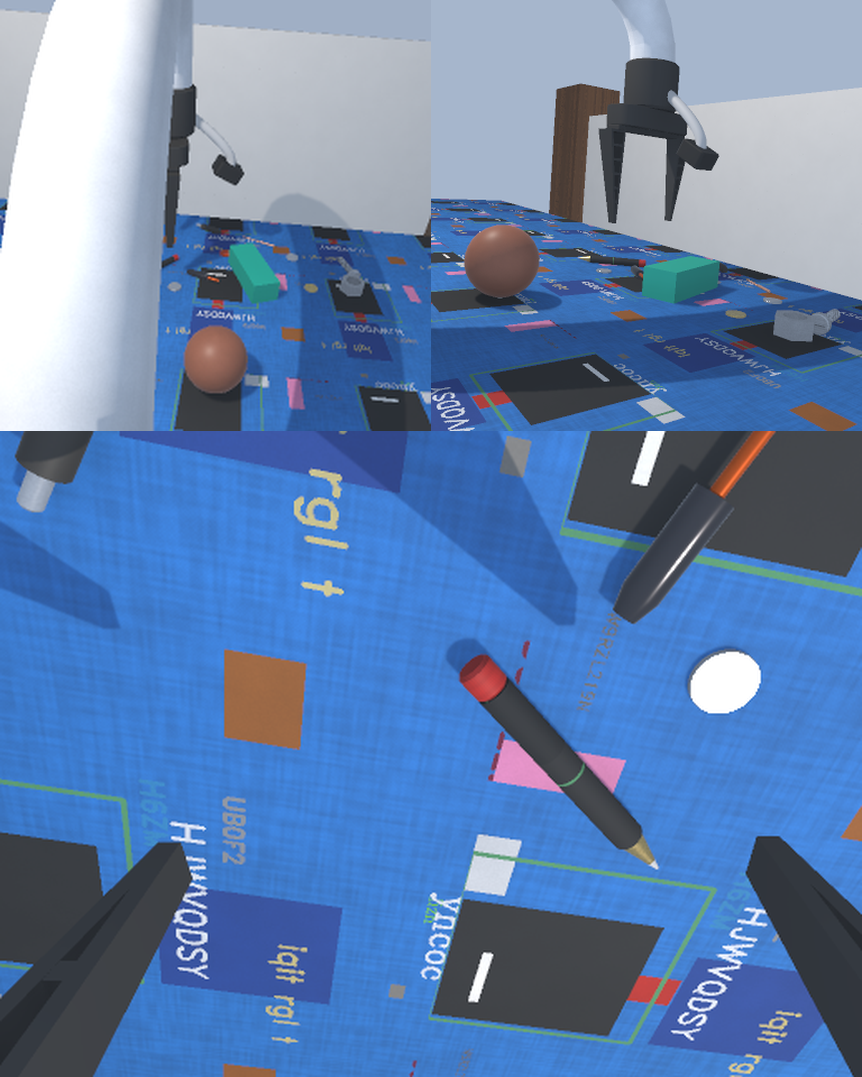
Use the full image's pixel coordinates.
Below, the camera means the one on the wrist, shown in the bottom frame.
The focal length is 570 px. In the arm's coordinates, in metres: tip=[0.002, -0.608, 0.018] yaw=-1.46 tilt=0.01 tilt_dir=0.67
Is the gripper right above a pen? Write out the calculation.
Pen: at (554, 755)
Where the gripper would land: (468, 703)
Error right in the picture: about 0.025 m
Error up in the picture: about -0.012 m
Picture right, in the arm's axes = (cos(yaw), sin(yaw)) = (cos(-1.46), sin(-1.46)) = (0.111, -0.994)
Picture up, in the arm's axes = (-sin(yaw), cos(yaw)) = (0.994, 0.111)
Move = error right * picture right + error up * picture up = 0.025 * (0.111, -0.994) + (-0.012) * (0.994, 0.111) = (-0.009, -0.026) m
New position = tip + move = (0.002, -0.608) + (-0.009, -0.026) = (-0.007, -0.634) m
Length of the move = sqrt((-0.009)^2 + (-0.026)^2) = 0.028 m
Lined up (within 0.02 m)? 0.028 >= 0.02, so no
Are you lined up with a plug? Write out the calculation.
Plug: at (686, 535)
Where the gripper would land: (468, 703)
Error right in the picture: about 0.052 m
Error up in the picture: about 0.050 m
Picture right, in the arm's axes = (cos(yaw), sin(yaw)) = (cos(-1.46), sin(-1.46)) = (0.111, -0.994)
Picture up, in the arm's axes = (-sin(yaw), cos(yaw)) = (0.994, 0.111)
Move = error right * picture right + error up * picture up = 0.052 * (0.111, -0.994) + 0.050 * (0.994, 0.111) = (0.055, -0.046) m
New position = tip + move = (0.002, -0.608) + (0.055, -0.046) = (0.057, -0.654) m
Length of the move = sqrt(0.055^2 + (-0.046)^2) = 0.072 m
Lined up (within 0.02 m)? 0.072 >= 0.02, so no
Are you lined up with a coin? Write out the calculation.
Coin: at (724, 681)
Where the gripper would land: (468, 703)
Error right in the picture: about 0.072 m
Error up in the picture: about 0.008 m
Picture right, in the arm's axes = (cos(yaw), sin(yaw)) = (cos(-1.46), sin(-1.46)) = (0.111, -0.994)
Picture up, in the arm's axes = (-sin(yaw), cos(yaw)) = (0.994, 0.111)
Move = error right * picture right + error up * picture up = 0.072 * (0.111, -0.994) + 0.008 * (0.994, 0.111) = (0.016, -0.071) m
New position = tip + move = (0.002, -0.608) + (0.016, -0.071) = (0.018, -0.679) m
Length of the move = sqrt(0.016^2 + (-0.071)^2) = 0.073 m
Lined up (within 0.02 m)? 0.073 >= 0.02, so no
